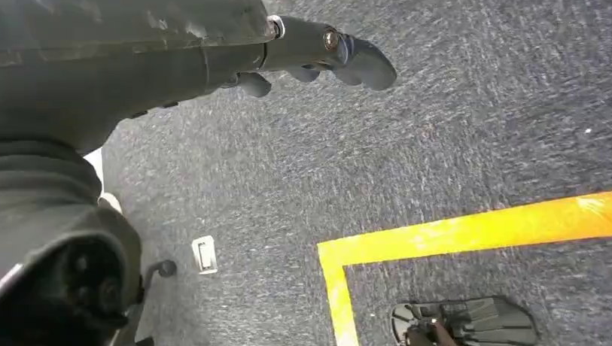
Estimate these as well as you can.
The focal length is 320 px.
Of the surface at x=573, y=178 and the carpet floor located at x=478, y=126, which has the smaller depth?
That's the surface at x=573, y=178.
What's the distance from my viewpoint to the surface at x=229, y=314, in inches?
Roughly 39.6 inches.
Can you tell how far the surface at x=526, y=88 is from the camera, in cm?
About 49.7 centimeters.
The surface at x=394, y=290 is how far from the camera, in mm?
Its depth is about 643 millimeters.
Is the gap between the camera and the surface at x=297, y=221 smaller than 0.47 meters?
No.
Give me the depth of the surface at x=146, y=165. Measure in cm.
133.5 centimeters, roughly.
